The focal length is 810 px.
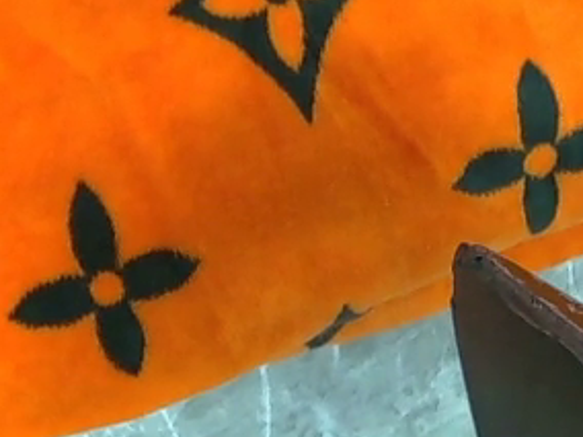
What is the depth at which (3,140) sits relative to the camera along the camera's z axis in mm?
221

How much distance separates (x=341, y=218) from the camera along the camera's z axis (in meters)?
0.248

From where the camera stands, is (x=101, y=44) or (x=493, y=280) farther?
(x=101, y=44)

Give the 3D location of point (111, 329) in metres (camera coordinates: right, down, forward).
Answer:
(-0.054, 0.033, 0.242)

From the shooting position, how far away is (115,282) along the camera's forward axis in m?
0.237

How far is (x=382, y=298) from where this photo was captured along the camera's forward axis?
26.6cm

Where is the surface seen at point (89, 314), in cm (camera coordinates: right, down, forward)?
(-6.0, 2.8, 23.9)

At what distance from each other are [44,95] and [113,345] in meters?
0.078

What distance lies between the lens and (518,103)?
0.250 meters

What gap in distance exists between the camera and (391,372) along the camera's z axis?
34.7 cm

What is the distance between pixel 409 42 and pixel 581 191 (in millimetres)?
77

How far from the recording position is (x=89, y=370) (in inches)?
9.64

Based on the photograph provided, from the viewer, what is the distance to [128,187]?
23.1 centimetres

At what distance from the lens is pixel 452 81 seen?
24.5 centimetres

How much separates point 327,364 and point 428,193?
0.116 m

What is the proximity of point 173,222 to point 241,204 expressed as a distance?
0.021 metres

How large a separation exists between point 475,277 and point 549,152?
5.20 inches

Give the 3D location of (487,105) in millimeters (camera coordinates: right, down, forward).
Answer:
(60, -35, 249)

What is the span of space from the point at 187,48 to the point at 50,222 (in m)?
0.064
